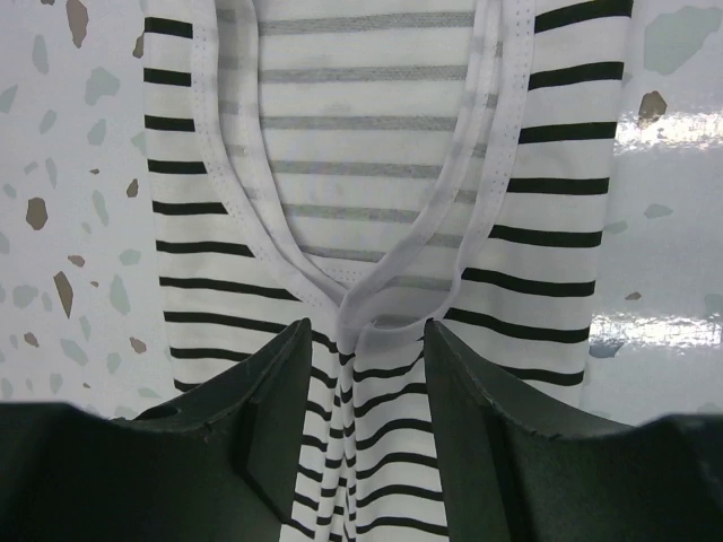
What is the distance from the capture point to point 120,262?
230 mm

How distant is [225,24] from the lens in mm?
183

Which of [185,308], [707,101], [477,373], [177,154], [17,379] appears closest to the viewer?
[477,373]

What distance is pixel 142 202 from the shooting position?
0.712 feet

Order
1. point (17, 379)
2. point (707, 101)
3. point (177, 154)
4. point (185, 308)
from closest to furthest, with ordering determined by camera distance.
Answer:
point (707, 101), point (177, 154), point (185, 308), point (17, 379)

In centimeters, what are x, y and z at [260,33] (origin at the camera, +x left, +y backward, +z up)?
(4.5, -18.1, 10.1)

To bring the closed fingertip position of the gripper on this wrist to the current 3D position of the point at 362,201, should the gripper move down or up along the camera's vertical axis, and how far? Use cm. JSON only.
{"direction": "up", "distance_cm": 5.0}

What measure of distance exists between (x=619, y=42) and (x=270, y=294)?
16.8 cm

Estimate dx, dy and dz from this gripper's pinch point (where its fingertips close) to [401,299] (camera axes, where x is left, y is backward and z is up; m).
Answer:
(-0.015, -0.043, 0.009)

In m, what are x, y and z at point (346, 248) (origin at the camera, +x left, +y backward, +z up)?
(0.011, -0.195, 0.013)

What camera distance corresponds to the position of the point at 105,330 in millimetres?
244

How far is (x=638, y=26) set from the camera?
148 millimetres

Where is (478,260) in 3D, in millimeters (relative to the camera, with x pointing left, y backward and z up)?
(-44, -181, 7)

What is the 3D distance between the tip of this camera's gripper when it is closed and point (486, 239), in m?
0.07

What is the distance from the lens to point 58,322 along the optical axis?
0.829 ft

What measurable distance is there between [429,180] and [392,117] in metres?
0.03

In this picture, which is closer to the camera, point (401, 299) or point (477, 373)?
point (477, 373)

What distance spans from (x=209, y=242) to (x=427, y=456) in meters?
0.14

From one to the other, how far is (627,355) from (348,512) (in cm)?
15.6

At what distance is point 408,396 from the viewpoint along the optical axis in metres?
0.20

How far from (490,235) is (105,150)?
0.613 feet

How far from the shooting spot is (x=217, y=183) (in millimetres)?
202

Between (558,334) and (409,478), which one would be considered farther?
(409,478)

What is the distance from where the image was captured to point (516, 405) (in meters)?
0.08

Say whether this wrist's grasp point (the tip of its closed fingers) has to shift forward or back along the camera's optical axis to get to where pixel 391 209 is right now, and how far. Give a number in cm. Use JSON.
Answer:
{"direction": "forward", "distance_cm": 3.6}

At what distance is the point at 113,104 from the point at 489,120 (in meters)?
0.17

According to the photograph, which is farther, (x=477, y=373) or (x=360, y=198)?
(x=360, y=198)
